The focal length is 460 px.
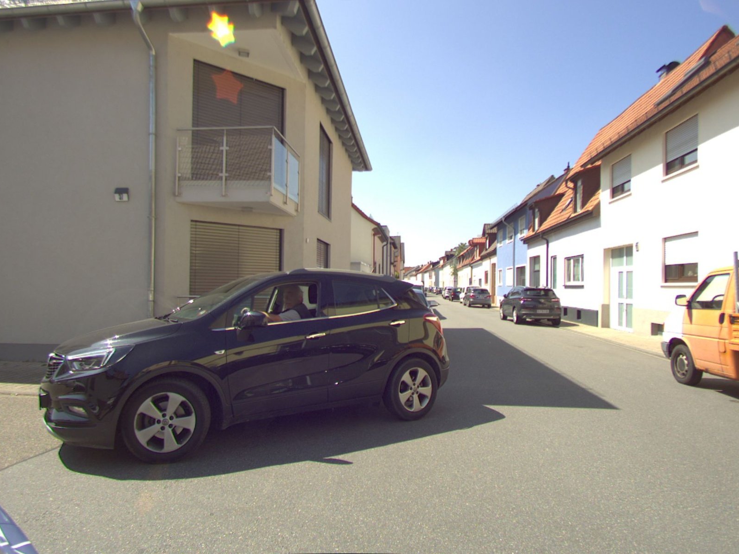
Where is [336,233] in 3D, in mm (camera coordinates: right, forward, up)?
(-1009, 14108, 1306)

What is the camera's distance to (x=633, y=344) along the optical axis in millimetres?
13548

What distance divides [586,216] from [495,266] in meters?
24.2

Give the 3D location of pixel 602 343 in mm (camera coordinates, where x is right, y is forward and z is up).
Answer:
(6749, 13715, -1878)

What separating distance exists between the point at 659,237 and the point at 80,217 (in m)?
14.9

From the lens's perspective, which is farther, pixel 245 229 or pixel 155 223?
pixel 245 229

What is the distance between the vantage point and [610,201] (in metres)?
17.4

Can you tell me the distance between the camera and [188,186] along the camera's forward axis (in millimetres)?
7873

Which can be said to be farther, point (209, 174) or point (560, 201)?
point (560, 201)

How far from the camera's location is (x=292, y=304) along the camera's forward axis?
5417mm

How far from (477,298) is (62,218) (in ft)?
103

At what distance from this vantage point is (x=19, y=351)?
26.2 ft

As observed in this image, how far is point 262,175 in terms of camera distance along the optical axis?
911 cm

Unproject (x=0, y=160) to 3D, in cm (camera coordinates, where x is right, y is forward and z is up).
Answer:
(-670, 806, 205)

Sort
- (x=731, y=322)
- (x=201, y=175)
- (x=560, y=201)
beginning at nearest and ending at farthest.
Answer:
(x=731, y=322) → (x=201, y=175) → (x=560, y=201)

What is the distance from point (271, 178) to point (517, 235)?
2619 cm

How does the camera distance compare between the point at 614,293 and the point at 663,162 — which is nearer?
the point at 663,162

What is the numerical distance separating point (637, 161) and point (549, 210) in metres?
11.0

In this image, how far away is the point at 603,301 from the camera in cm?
1796

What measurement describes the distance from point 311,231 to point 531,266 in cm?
2169

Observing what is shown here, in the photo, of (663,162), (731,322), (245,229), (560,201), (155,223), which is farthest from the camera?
(560,201)

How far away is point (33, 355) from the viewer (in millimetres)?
7982

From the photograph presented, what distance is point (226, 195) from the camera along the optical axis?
791cm
